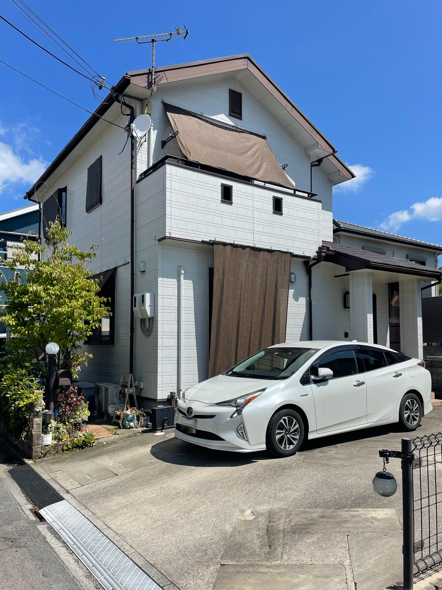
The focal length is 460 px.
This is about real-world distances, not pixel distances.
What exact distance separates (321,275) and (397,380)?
15.3 feet

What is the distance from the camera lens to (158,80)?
9.82m

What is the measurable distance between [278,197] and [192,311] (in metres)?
3.57

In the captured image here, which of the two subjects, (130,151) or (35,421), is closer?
(35,421)

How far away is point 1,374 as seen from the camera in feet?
27.1

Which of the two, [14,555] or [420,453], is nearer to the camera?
[14,555]

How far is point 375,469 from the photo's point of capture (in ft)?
18.0

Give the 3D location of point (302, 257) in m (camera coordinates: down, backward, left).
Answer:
(-0.89, -11.00, -1.98)

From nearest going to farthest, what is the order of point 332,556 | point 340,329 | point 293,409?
point 332,556, point 293,409, point 340,329

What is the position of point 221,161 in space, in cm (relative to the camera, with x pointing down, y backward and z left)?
(-300, -1023, -2)

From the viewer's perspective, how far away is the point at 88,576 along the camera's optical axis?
11.8 ft

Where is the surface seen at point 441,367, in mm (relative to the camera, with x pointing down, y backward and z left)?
(1844, -11547, -5585)

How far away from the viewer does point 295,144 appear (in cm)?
1282

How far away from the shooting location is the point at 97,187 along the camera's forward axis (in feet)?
39.0

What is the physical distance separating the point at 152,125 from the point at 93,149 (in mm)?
3285

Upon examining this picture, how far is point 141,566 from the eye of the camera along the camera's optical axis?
3.59 metres

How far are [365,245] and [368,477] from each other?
11.7m

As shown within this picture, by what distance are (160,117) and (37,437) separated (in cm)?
712

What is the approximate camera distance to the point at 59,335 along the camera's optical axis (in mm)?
7852

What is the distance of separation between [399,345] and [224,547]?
10.1 m

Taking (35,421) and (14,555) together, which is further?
(35,421)

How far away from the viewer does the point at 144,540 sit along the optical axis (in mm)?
4004

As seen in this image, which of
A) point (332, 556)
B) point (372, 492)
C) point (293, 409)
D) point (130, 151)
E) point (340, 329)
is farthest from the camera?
point (340, 329)
